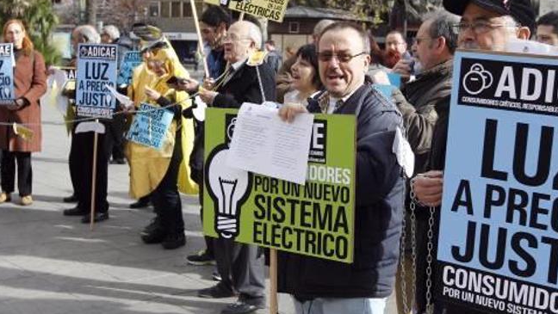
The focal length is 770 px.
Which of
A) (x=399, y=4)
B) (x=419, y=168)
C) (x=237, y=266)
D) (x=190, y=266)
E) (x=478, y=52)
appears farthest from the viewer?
(x=399, y=4)

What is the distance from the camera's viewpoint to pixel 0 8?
32627 millimetres

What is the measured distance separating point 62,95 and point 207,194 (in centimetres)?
551

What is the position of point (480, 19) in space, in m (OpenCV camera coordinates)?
(0.78, -0.53, 3.00)

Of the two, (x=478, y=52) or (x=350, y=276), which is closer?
(x=478, y=52)

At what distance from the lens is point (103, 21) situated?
60.7 meters

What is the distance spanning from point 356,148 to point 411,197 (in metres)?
0.55

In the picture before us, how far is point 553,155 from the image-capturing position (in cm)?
233

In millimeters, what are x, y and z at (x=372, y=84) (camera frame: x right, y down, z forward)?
(438, -339, 3617)

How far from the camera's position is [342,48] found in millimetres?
3176

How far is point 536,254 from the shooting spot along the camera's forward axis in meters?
2.40

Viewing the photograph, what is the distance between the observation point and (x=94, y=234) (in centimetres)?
743

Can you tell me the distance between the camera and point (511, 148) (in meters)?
2.42

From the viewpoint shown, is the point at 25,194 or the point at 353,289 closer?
the point at 353,289

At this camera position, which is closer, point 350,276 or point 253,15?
point 350,276

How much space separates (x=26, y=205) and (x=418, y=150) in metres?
5.88

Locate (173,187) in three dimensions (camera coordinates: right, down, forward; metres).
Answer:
(-0.96, 0.28, 7.01)

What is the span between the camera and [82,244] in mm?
7065

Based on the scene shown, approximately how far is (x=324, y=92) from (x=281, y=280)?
84cm

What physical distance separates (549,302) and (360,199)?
87 cm

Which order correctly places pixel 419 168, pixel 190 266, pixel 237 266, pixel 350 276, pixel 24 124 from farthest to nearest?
pixel 24 124
pixel 190 266
pixel 237 266
pixel 419 168
pixel 350 276

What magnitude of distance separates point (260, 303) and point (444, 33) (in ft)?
8.01

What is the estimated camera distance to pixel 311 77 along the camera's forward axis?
177 inches
